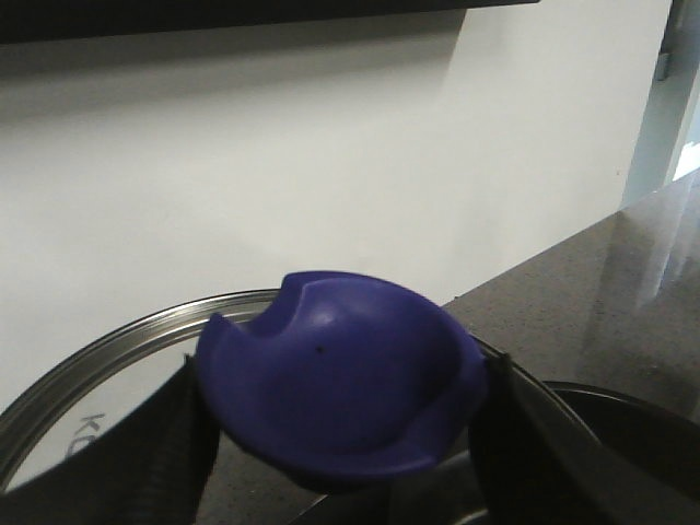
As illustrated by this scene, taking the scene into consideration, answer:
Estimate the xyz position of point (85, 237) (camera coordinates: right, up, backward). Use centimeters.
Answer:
(-14.5, 0.2, -29.8)

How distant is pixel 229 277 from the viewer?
372 mm

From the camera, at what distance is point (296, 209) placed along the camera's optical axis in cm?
39.0

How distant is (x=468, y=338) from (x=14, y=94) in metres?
0.243

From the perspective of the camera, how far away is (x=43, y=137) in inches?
10.51

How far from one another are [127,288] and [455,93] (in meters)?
0.301

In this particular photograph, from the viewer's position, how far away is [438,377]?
0.370 feet

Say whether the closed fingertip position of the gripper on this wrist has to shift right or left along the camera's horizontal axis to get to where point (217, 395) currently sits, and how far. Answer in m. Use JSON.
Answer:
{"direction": "left", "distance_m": 0.024}

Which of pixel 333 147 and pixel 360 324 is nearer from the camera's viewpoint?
pixel 360 324

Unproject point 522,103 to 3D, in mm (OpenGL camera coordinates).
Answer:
(166, 133, -526)

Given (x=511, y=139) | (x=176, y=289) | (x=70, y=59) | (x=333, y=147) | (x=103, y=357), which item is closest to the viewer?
(x=103, y=357)

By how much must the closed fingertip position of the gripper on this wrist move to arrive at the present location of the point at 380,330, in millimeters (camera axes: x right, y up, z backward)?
(7, 12, -11)

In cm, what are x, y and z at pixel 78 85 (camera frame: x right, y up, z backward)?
(-13.4, 7.6, -26.9)

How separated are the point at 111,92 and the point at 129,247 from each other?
89 millimetres

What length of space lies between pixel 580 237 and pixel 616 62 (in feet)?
0.717

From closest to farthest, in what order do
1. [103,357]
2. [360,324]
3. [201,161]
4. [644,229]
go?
[360,324] < [103,357] < [201,161] < [644,229]

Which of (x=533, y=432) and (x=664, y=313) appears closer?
(x=533, y=432)

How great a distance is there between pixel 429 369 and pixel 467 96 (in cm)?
39.4

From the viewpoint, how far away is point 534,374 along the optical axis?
485 mm

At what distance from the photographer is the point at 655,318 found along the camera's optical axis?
1.834ft

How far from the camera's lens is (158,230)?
0.325 meters

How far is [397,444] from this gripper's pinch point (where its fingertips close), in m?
0.023

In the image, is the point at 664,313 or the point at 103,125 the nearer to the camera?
the point at 103,125

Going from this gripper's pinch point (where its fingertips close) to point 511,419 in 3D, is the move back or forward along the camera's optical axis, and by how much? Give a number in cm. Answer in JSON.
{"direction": "back", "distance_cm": 2.2}

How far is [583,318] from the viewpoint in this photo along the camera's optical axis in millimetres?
558

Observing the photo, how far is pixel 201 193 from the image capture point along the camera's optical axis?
0.334 meters

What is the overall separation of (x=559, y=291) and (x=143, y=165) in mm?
467
